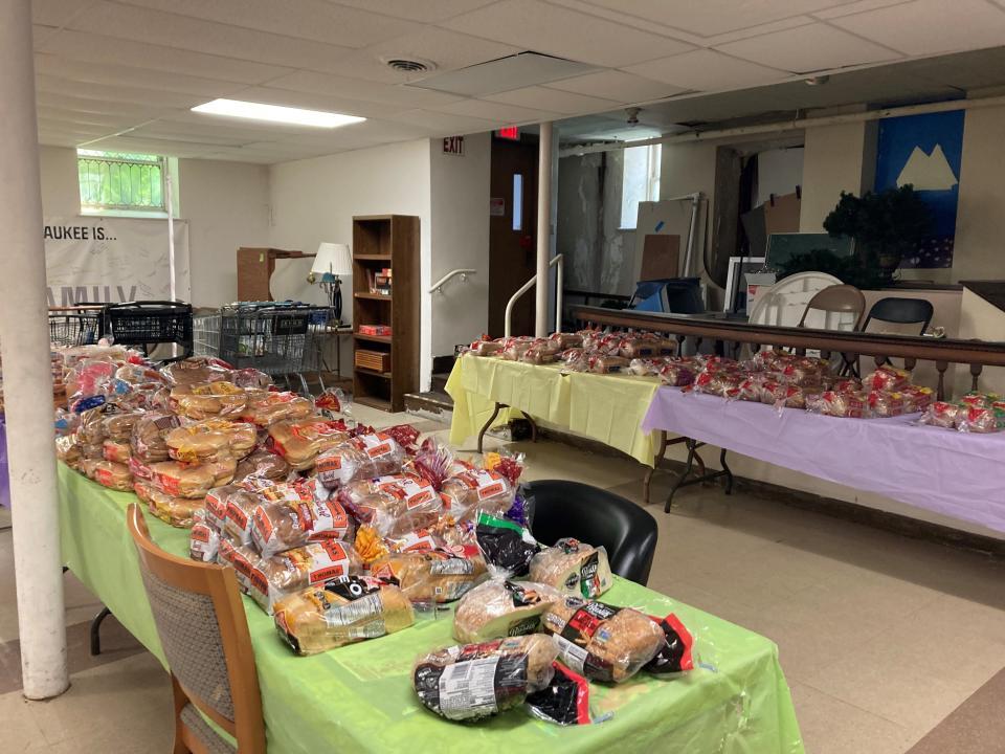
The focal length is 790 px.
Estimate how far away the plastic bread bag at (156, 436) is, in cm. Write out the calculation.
Edges: (133, 425), (180, 425)
Real size ~ 14.5 cm
Size in pixels = 180 - 133 = 47 px
Distance = focal length * real size / size in pixels = 790 * 14.5 / 47 = 243.7 cm
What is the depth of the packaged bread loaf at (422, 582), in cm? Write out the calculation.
Edges: (373, 575), (487, 569)
Real size ~ 24.0 cm
Size in pixels = sqrt((487 - 373)**2 + (575 - 569)**2) = 114 px
Distance = focal length * real size / size in pixels = 790 * 24.0 / 114 = 166.3 cm
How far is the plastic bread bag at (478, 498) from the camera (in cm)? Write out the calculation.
Edges: (442, 500), (515, 487)
Real size ~ 19.2 cm
Size in pixels = sqrt((515 - 442)**2 + (500 - 487)**2) = 74 px
Distance = focal length * real size / size in pixels = 790 * 19.2 / 74 = 205.0 cm
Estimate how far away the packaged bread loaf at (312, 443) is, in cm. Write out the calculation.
Edges: (268, 436), (349, 436)
Real size ~ 24.9 cm
Size in pixels = 349 - 268 = 81 px
Distance = focal length * real size / size in pixels = 790 * 24.9 / 81 = 242.9 cm
